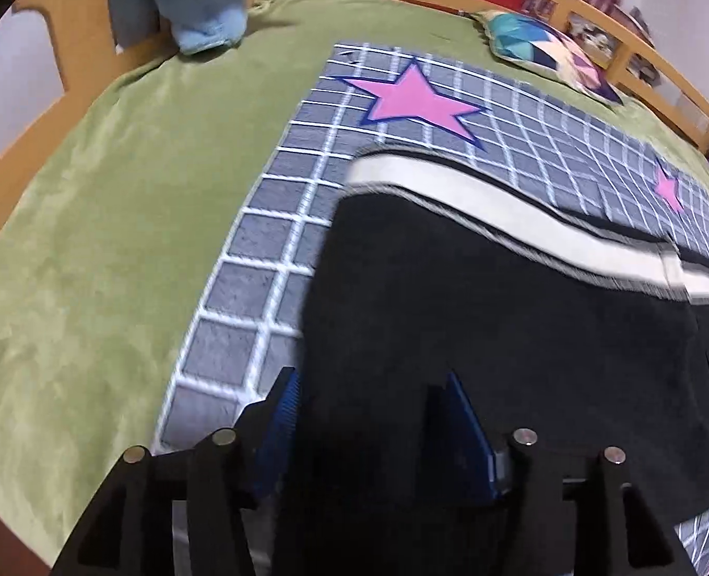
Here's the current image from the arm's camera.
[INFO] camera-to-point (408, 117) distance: 29cm.
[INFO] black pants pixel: (510, 326)
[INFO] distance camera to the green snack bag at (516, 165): Not in this picture.
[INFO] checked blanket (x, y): (285, 222)
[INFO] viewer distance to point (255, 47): 40cm.
